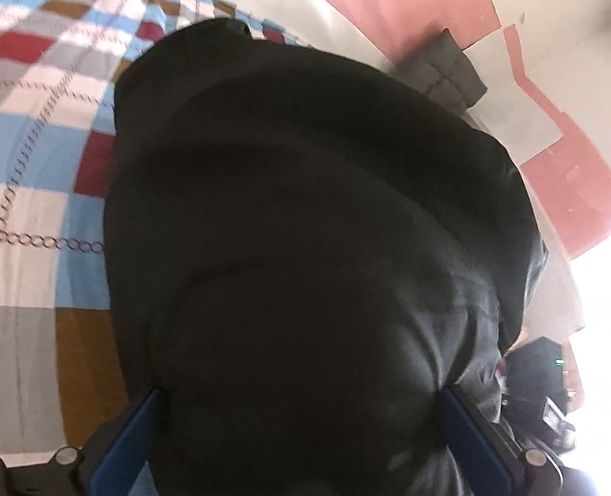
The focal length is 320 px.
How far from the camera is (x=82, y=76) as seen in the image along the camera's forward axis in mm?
217

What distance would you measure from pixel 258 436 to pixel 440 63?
1108mm

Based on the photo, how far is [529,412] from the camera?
0.186m

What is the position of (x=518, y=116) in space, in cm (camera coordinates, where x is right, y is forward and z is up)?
(86.8, 102.5, 57.7)

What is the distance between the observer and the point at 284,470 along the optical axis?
0.078m

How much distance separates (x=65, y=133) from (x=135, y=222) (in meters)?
0.143

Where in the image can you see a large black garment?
(314, 228)

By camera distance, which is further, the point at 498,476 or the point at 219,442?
the point at 219,442

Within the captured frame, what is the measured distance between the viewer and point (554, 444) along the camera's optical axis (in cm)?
17.5

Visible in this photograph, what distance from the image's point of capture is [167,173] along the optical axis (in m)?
0.125

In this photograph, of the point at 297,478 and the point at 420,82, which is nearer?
the point at 297,478

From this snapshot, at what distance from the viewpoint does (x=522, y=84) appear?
39.55 inches

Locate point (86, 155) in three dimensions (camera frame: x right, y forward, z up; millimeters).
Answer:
(-156, 187, 73)

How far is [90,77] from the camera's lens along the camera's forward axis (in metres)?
0.224

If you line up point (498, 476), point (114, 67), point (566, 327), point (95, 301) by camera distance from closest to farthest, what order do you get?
point (498, 476), point (95, 301), point (114, 67), point (566, 327)

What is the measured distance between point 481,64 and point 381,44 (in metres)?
0.447

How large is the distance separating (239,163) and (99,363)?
0.118m

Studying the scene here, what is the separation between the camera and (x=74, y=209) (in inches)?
6.35
